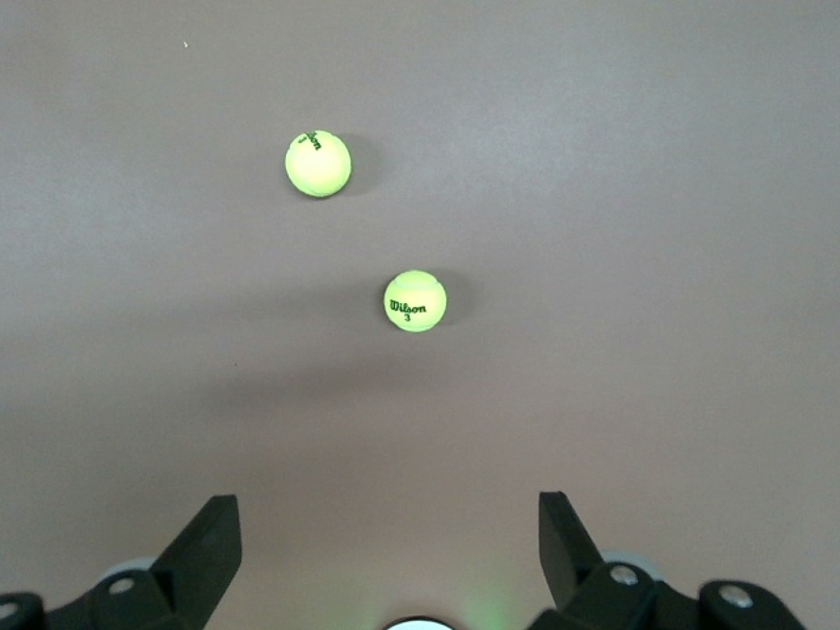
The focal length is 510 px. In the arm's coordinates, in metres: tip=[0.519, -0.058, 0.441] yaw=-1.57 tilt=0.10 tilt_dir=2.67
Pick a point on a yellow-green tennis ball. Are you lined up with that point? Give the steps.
Yellow-green tennis ball: pixel (415, 295)
Spot straight below the gripper: (425, 300)
Error right in the image ≈ -0.011 m
Error up in the image ≈ 0.005 m
Image right, in the arm's axes = (cos(yaw), sin(yaw)) = (cos(-1.57), sin(-1.57)) = (0.001, -1.000)
Image up, in the arm's axes = (-sin(yaw), cos(yaw)) = (1.000, 0.001)
Move = error right × image right + error up × image up = -0.011 × (0.001, -1.000) + 0.005 × (1.000, 0.001) = (0.005, 0.011) m
Target = tip + move = (0.519, -0.058) + (0.005, 0.011) = (0.524, -0.047) m
Distance to move = √(0.005² + 0.011²) = 0.012 m
Lined up (within 0.02 m)? 0.012 < 0.02, so yes
